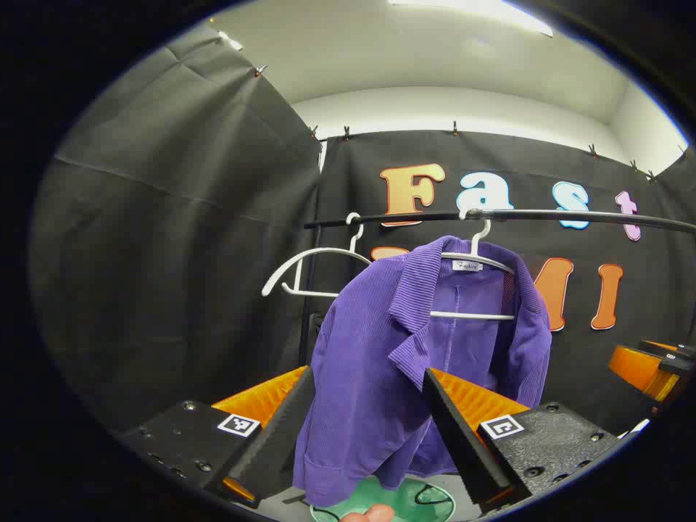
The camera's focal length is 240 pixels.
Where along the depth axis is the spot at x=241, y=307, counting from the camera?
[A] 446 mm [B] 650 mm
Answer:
B
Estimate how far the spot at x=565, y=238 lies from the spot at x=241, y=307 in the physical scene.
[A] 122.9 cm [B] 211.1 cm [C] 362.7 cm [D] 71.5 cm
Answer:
A
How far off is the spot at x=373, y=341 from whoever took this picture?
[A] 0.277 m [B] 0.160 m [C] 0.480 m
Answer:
A
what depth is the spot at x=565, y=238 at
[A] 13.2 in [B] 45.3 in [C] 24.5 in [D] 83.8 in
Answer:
C
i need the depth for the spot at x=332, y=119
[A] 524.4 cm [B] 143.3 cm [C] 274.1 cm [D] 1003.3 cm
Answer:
B
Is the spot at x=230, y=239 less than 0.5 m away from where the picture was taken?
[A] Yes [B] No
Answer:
B
